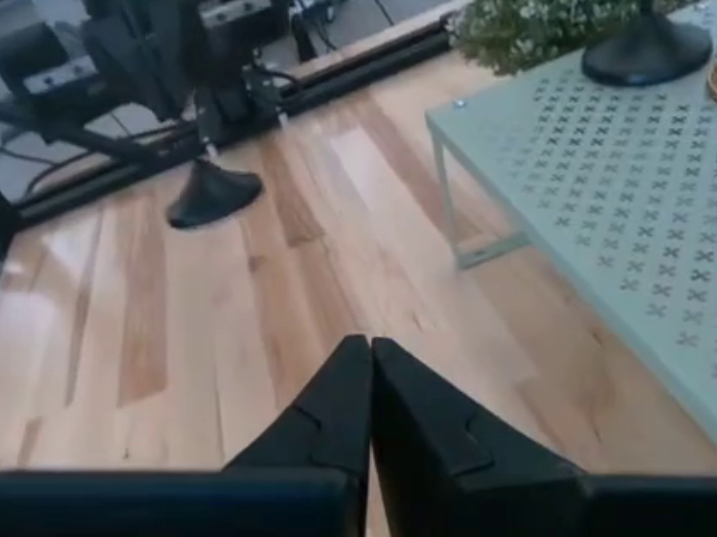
* **lens-to-pixel (x=185, y=366) distance:** 45 centimeters
* **pixel (x=568, y=94) camera depth:** 34 centimeters
* **nearer of pixel (x=23, y=428) and pixel (x=435, y=438):** Pixel (x=435, y=438)
* **pixel (x=257, y=308) camera range:** 48 centimeters
